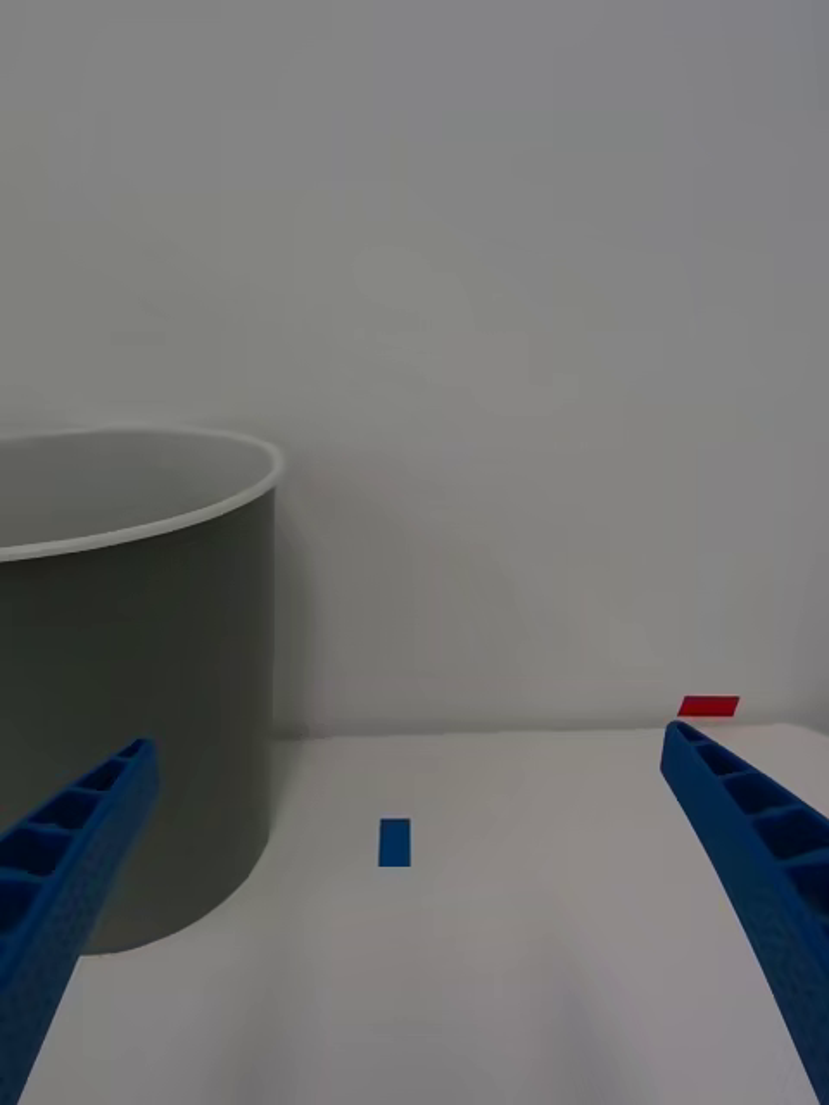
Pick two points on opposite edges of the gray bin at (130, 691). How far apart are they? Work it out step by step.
True size ~ 28.6 cm
Edge pixels: (141, 429), (141, 945)
Size in the image = 945 - 429 = 516 px
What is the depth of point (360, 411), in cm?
41.8
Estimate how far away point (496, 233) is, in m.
0.38
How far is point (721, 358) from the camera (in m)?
0.41
